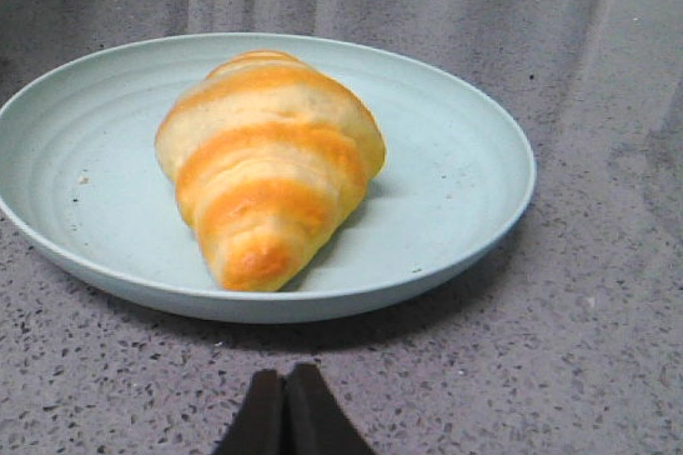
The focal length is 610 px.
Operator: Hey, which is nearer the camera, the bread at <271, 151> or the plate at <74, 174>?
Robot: the bread
